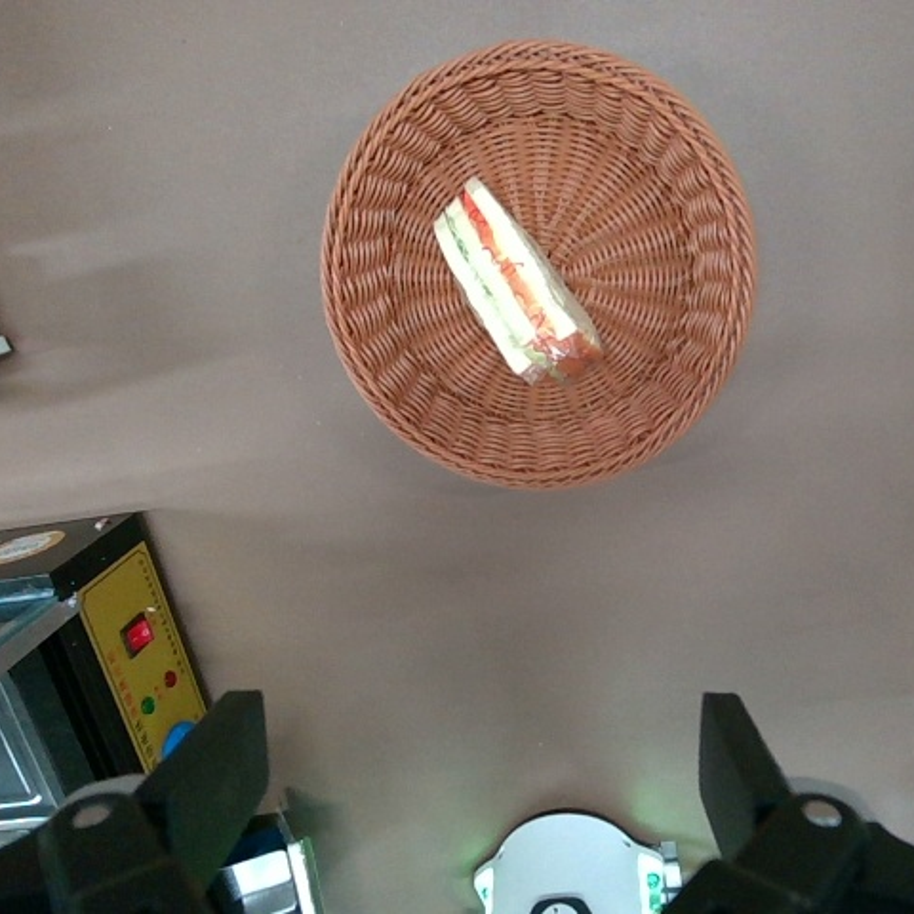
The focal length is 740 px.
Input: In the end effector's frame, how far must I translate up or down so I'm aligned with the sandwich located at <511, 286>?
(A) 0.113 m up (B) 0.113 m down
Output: A
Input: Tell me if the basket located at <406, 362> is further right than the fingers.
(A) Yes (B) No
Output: B
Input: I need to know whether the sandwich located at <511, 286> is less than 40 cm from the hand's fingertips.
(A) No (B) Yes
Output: B
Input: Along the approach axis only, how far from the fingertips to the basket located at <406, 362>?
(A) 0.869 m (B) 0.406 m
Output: B
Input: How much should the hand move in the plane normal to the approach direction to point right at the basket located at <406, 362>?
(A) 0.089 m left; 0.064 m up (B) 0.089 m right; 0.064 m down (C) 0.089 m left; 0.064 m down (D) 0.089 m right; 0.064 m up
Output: A
